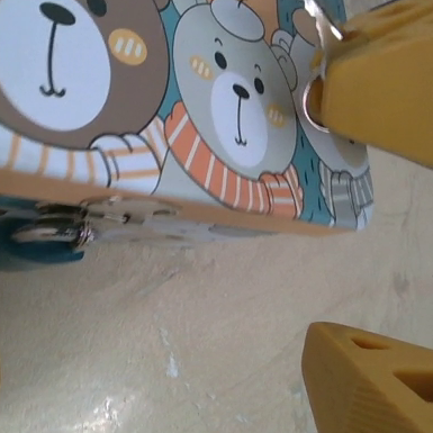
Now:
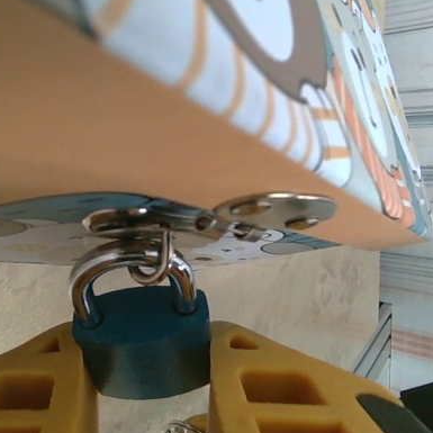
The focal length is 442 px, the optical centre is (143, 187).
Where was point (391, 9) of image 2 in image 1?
out of view
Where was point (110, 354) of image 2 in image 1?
moved
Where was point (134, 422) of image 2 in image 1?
hidden
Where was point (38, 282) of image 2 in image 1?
[216, 260]
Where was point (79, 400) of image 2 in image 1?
on the gripper
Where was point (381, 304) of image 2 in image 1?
out of view
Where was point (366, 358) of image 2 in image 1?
out of view
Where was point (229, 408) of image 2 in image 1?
on the gripper
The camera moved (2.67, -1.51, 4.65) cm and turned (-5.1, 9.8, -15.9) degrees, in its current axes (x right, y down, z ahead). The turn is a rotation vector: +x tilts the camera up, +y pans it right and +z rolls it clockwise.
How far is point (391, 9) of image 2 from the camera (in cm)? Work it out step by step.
In image 1: out of view, so can't triangulate
Depth ≈ 54.2 cm
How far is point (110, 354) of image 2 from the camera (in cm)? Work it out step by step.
In image 1: it moved, so can't triangulate
Depth ≈ 7.8 cm
